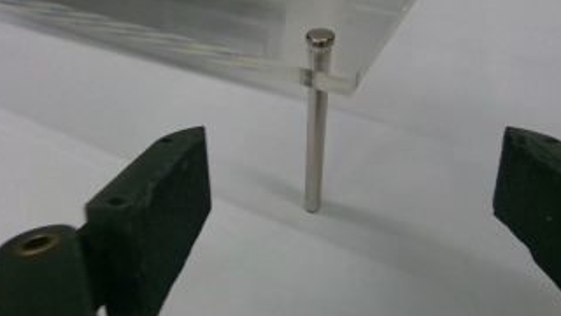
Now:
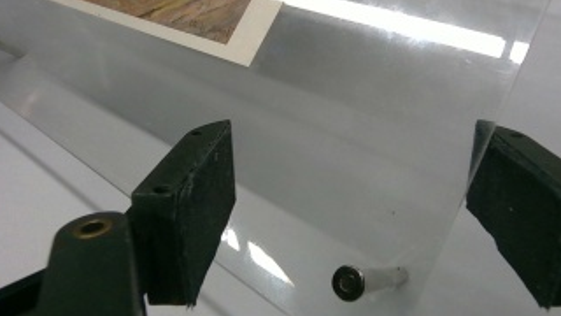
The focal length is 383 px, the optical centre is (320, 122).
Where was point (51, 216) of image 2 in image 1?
out of view
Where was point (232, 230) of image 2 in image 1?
hidden
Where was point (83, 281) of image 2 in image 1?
on the gripper
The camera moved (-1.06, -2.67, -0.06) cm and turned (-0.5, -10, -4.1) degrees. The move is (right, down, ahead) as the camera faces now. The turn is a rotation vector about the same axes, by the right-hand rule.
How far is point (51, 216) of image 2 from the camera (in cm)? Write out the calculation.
Match in image 1: out of view, so can't triangulate
Estimated depth ~ 18.4 cm
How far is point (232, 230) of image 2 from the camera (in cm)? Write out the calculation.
Match in image 1: hidden, so can't triangulate
Estimated depth ~ 16.6 cm
